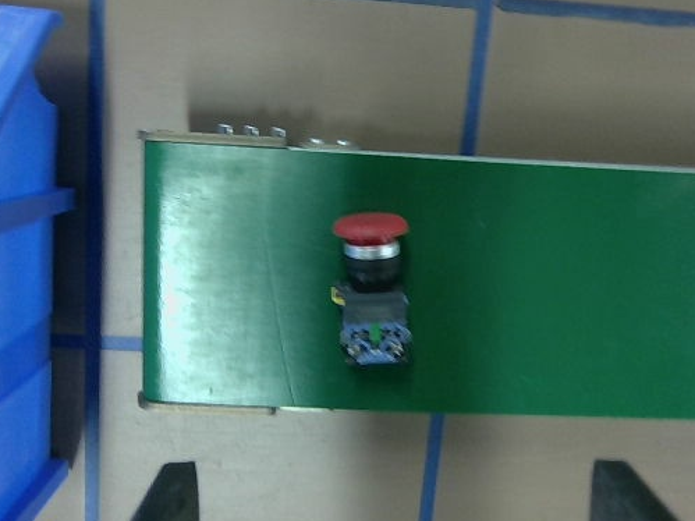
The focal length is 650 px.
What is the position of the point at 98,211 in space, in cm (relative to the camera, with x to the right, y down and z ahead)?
(-16.3, -3.2, 42.2)

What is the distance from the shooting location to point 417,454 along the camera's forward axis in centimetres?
46.5

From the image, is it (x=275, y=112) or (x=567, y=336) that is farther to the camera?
(x=275, y=112)

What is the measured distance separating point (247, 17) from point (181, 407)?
0.787 ft

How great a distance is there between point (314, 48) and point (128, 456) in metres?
0.308

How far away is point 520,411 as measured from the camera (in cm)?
38.4

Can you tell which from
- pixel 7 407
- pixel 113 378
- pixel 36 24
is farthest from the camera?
pixel 113 378

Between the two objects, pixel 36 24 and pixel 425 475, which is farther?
pixel 425 475

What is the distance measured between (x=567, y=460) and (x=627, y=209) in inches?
8.00

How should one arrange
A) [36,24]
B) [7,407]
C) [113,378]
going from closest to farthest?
1. [36,24]
2. [7,407]
3. [113,378]

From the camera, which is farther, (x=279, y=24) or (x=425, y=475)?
(x=425, y=475)

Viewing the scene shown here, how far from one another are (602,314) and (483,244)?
8.1cm

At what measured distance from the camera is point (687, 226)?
1.193 feet

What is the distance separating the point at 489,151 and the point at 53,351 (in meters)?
0.322

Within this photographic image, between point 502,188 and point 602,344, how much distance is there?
0.364 feet

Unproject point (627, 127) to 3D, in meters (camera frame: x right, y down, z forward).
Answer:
(0.183, -0.087, 0.419)

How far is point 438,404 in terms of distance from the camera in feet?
1.254

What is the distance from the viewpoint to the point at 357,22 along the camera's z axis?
1.316 feet

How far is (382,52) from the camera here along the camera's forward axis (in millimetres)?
405

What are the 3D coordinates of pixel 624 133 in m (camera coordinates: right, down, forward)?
(0.181, -0.084, 0.420)

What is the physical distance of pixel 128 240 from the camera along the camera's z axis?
16.80 inches

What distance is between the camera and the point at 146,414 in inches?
17.85

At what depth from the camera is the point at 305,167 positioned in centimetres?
35.2
